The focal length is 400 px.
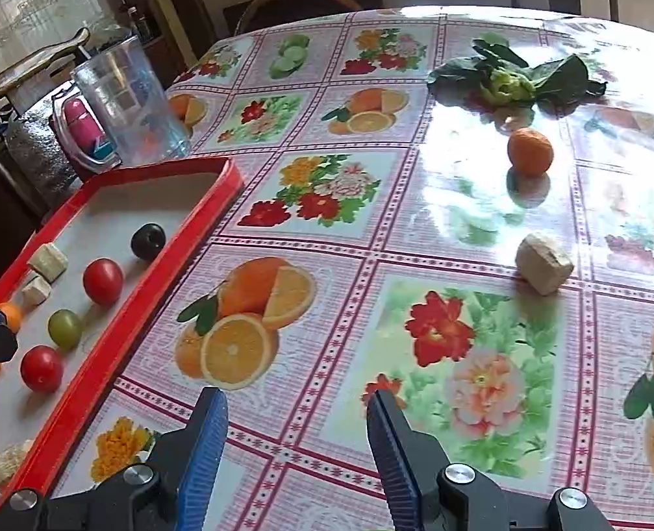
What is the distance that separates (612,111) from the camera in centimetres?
27.7

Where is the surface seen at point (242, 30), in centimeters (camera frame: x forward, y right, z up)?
(171.5, -39.1, 118.0)

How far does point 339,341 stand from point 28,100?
0.867m

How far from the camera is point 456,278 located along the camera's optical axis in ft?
0.677

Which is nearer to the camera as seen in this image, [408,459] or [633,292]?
[408,459]

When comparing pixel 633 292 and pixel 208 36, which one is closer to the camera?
pixel 633 292

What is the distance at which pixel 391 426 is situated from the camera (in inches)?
3.76

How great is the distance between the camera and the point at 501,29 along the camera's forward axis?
38.7 cm

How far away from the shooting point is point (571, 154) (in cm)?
25.8

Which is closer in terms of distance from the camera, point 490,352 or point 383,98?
point 490,352

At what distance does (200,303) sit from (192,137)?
0.931 feet

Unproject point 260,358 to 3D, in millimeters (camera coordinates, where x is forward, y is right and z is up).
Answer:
(198, -34, -47)

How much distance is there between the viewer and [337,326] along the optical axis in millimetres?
203

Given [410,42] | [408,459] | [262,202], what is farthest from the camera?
[410,42]

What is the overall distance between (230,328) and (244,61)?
41.6 cm

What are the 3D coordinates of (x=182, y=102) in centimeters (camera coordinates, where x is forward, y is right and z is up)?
(46.2, -18.2, 21.5)

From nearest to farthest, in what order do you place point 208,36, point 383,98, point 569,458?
point 569,458, point 383,98, point 208,36

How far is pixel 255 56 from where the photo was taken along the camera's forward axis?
1.594 feet

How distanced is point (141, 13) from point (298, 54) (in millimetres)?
1381

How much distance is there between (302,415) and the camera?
0.170m

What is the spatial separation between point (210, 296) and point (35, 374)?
12.9 cm

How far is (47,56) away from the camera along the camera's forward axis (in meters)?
0.652
